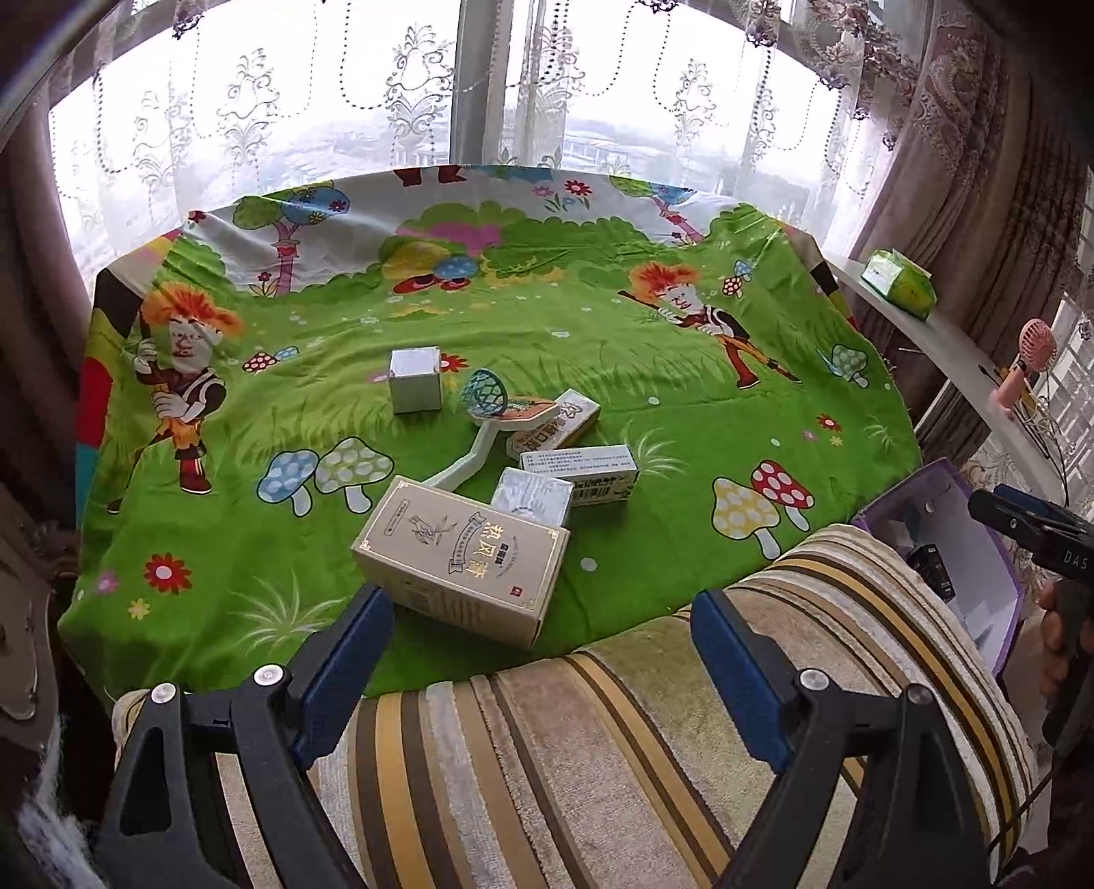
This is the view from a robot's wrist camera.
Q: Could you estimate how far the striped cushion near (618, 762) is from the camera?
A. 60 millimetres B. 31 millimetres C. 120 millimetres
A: C
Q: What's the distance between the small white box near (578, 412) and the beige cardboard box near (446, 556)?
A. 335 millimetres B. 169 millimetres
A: B
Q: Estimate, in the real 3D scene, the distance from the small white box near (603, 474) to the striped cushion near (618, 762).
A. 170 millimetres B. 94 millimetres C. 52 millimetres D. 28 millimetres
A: A
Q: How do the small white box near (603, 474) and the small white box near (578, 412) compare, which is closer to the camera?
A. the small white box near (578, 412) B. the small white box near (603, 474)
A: B
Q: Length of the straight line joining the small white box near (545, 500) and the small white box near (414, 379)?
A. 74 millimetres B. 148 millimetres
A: B
